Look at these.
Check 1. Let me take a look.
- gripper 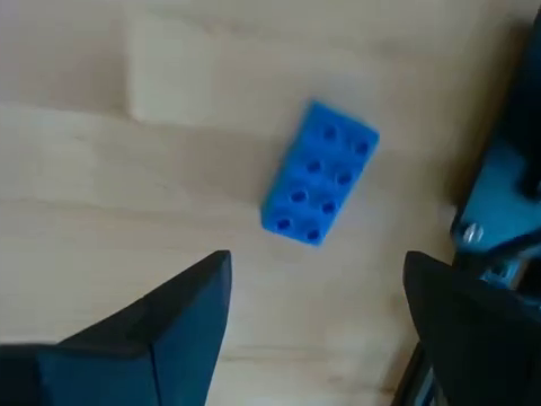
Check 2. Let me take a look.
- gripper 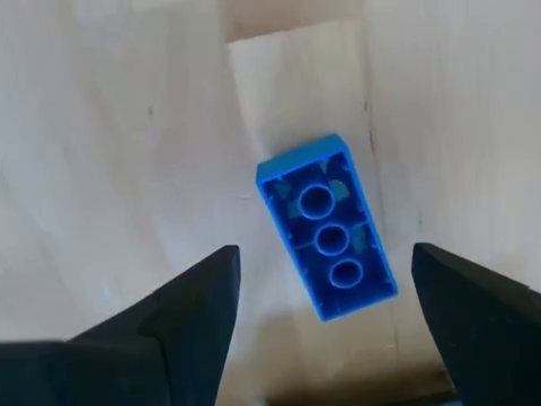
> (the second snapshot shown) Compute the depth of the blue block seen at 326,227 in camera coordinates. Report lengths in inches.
5.5 in
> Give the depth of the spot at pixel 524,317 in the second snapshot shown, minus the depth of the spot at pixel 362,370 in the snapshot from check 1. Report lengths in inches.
-8.3 in
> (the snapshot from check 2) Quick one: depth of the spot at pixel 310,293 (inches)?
5.7 in
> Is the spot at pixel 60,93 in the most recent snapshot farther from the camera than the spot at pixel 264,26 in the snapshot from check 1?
no
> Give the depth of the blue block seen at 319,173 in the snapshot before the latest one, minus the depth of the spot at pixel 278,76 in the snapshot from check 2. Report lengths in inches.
1.7 in
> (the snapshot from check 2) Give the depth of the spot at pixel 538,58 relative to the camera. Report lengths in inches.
5.4 in
